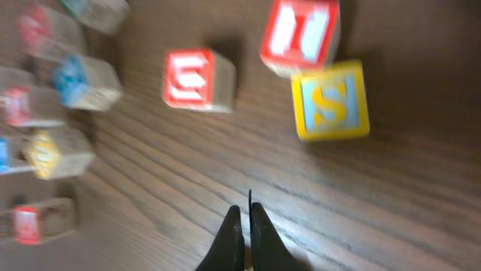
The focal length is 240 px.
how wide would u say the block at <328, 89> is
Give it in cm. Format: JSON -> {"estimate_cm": 3.0}
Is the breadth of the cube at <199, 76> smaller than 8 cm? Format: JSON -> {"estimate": true}
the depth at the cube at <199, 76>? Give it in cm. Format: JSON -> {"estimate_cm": 13.3}
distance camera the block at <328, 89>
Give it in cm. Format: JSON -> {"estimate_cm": 10.7}
